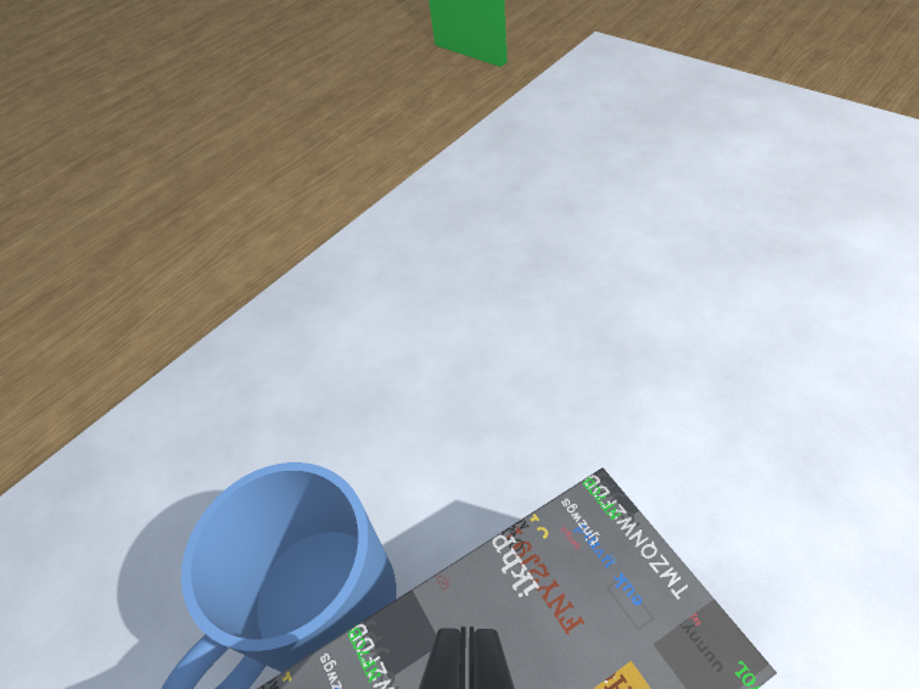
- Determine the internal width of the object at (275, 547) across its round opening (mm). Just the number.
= 64
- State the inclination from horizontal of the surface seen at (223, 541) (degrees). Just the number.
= 88
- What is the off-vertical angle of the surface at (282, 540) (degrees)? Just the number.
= 2
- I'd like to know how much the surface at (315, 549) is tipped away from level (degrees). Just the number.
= 0
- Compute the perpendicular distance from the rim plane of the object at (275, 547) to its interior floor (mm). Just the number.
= 64
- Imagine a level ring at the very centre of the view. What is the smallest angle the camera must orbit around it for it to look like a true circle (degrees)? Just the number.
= 38
